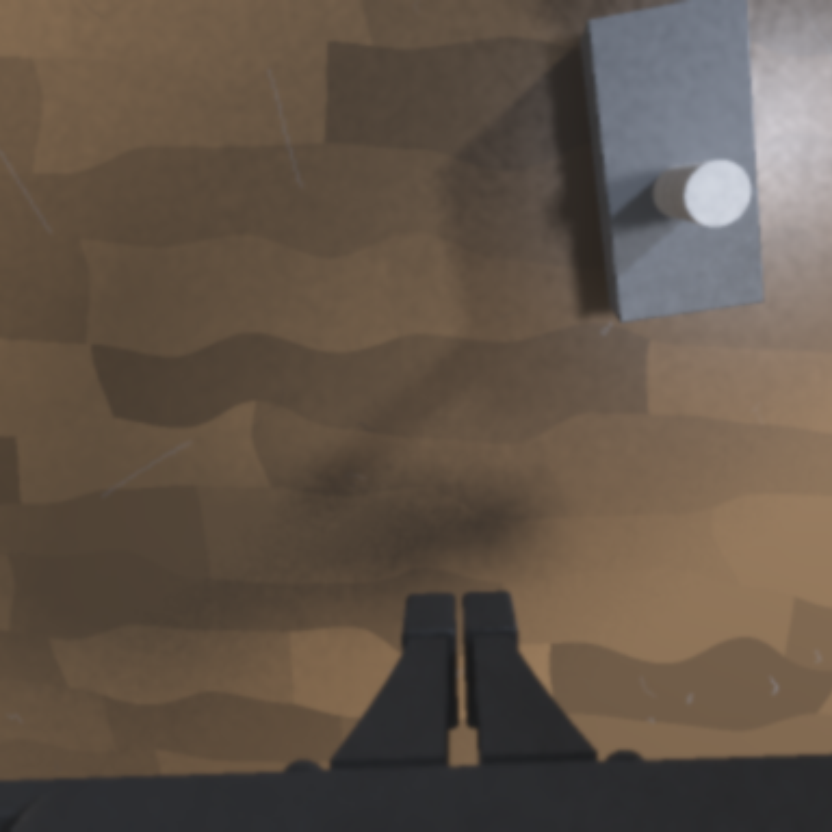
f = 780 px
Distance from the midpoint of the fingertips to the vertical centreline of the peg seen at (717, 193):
88 mm
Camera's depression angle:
72 degrees
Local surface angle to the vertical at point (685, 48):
90 degrees
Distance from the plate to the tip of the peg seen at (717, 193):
42 mm
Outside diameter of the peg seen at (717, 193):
13 mm
